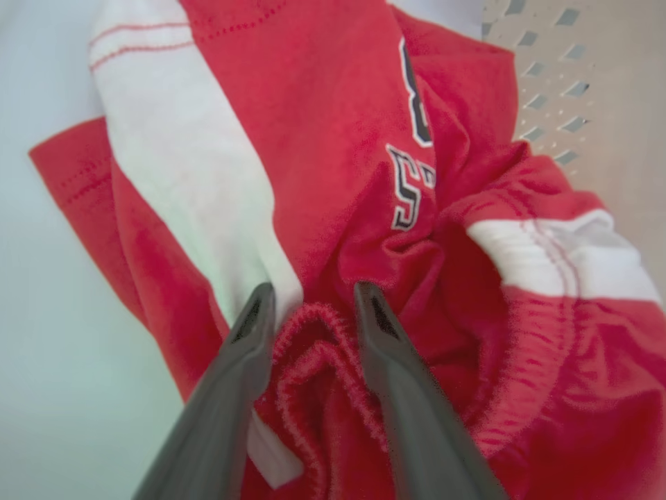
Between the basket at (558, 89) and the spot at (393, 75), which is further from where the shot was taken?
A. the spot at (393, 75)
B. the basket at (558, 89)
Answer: B
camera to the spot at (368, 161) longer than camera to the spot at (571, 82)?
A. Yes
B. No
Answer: B
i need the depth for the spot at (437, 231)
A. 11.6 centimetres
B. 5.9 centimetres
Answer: A
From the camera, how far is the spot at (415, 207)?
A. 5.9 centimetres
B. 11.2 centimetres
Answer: B
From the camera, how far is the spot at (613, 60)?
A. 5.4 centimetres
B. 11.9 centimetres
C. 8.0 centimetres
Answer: B
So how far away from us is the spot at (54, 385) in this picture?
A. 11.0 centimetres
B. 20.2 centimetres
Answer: A
